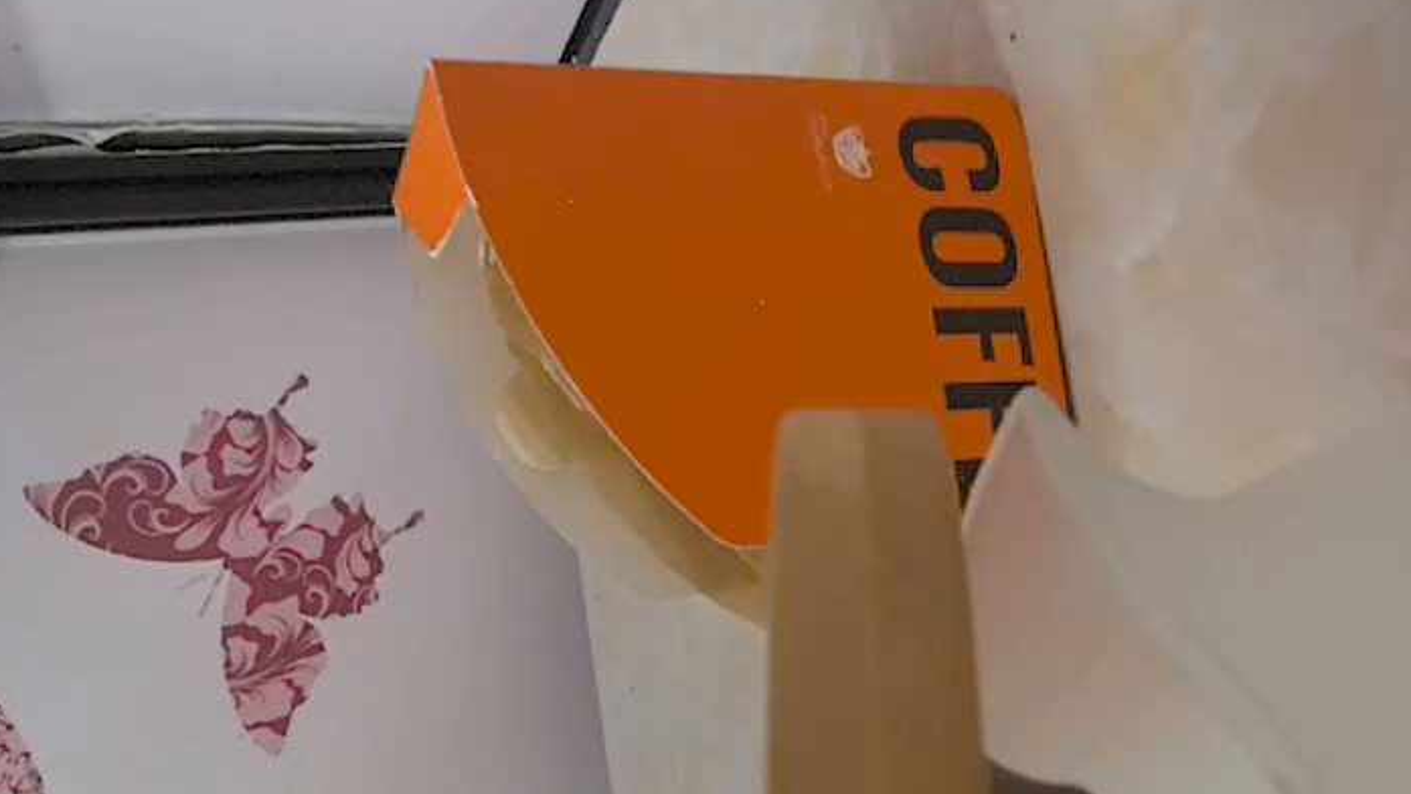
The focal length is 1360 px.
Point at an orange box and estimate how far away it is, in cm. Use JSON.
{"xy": [735, 294], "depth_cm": 23.4}
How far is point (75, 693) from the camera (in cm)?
69.6
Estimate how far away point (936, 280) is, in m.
0.25
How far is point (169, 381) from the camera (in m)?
0.72
